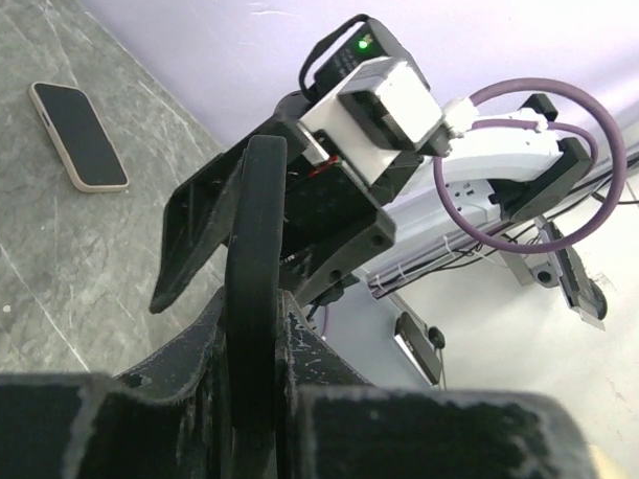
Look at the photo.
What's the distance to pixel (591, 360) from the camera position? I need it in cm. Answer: around 121.6 centimeters
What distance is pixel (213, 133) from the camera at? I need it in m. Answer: around 0.838 meters
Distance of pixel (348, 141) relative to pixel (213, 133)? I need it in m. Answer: around 0.636 meters
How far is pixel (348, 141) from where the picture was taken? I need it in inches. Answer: around 10.1 inches
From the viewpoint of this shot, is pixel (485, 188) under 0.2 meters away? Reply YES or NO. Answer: NO
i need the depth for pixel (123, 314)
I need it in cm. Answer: around 46.0 centimeters
